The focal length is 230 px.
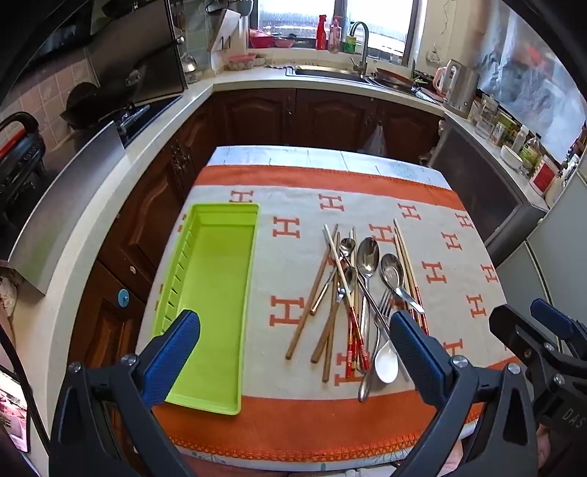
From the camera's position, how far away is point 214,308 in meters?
0.29

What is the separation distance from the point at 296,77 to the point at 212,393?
3.490ft

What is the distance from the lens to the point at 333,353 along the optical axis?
0.27 m

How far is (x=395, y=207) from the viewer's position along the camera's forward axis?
43.9cm

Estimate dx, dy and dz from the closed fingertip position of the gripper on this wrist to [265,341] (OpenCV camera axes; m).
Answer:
(-0.035, 0.086, 0.145)

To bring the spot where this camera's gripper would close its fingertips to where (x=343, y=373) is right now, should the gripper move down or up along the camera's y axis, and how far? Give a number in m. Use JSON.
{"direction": "down", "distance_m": 0.126}

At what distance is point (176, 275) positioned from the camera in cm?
29.2

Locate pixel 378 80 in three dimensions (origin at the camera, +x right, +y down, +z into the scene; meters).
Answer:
(0.462, -0.899, 0.896)

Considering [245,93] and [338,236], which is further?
[245,93]

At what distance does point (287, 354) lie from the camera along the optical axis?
264mm

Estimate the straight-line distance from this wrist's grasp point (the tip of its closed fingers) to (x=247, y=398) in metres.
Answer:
0.19

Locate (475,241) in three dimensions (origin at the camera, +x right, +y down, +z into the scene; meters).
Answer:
(0.435, -0.017, 0.404)

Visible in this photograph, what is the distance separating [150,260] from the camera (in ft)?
1.57

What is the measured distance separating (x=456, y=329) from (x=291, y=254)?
12.27 inches

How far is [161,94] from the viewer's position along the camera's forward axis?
64.5 centimetres

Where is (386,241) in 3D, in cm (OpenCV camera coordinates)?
(17.2, -1.3, 38.5)

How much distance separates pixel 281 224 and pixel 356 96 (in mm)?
789

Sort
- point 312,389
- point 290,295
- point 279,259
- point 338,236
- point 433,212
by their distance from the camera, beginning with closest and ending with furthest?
point 312,389 < point 290,295 < point 279,259 < point 338,236 < point 433,212

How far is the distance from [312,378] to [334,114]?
38.99 inches

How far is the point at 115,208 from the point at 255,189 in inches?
11.11

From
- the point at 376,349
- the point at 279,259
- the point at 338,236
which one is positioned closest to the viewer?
the point at 376,349

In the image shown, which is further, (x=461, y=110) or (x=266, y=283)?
(x=461, y=110)

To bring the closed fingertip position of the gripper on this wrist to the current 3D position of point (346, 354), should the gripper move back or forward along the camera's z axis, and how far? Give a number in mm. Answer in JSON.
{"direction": "forward", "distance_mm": 137}

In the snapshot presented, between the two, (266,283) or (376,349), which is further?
(266,283)

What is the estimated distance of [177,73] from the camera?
1.914 feet

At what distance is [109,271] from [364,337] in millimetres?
448

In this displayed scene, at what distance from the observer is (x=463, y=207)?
0.47m
